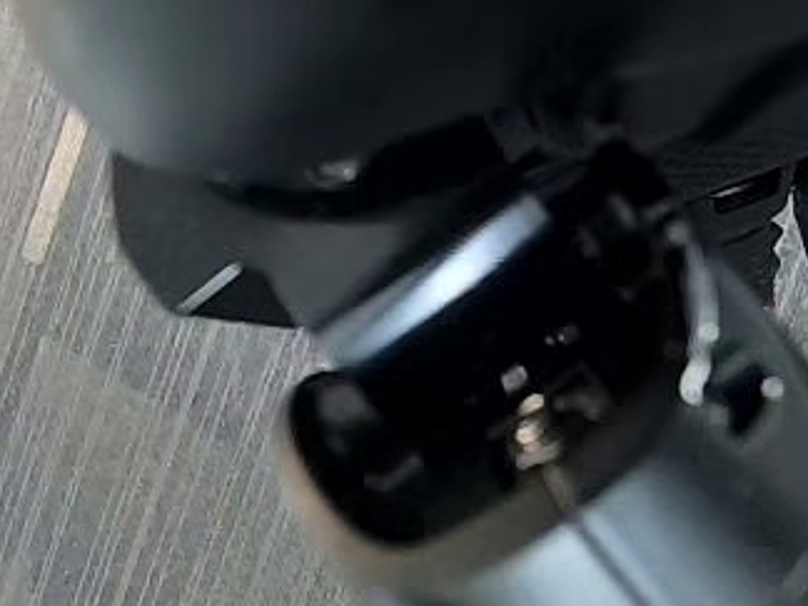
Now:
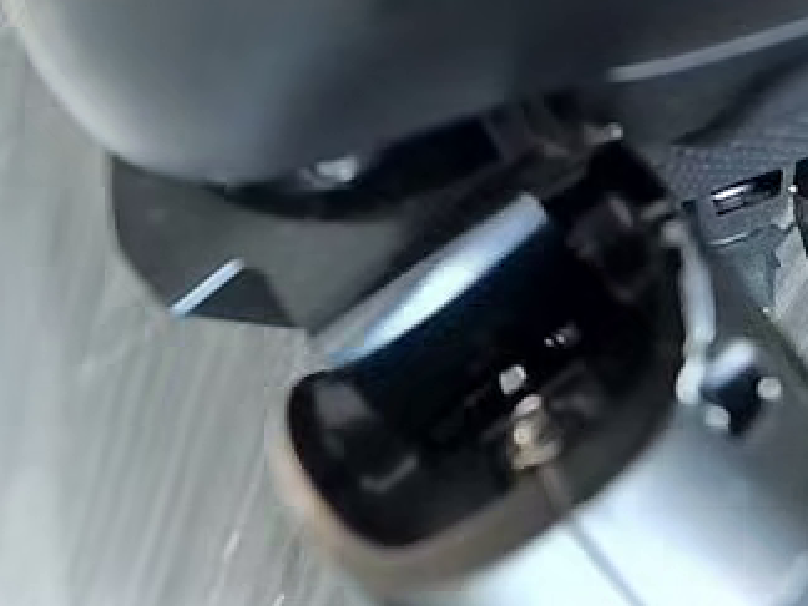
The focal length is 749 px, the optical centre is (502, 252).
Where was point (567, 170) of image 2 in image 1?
moved
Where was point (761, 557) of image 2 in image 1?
moved
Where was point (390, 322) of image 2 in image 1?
moved
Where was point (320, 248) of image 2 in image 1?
moved
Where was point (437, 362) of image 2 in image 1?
moved
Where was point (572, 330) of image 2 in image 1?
moved
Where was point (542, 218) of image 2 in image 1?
moved
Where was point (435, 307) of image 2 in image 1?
moved
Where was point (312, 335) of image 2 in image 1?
on the gripper
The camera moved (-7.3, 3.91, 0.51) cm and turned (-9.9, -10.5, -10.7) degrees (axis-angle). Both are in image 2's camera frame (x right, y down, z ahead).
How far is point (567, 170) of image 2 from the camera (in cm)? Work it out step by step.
In image 1: it moved, so can't triangulate
Depth: about 7.5 cm
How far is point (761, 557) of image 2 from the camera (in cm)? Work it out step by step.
In image 1: it moved, so can't triangulate
Depth: about 6.7 cm
